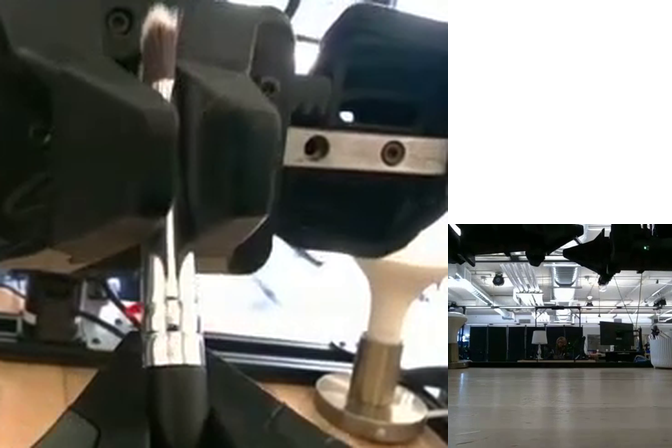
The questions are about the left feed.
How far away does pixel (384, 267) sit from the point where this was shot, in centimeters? 53.0 centimeters.
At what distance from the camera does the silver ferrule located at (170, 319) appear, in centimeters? 8.9 centimeters.
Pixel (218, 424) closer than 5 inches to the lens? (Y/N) Y.
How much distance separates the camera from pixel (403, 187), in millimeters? 173 millimeters.
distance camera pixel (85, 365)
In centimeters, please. 54.4 centimeters.
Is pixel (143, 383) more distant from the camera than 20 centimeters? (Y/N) N.
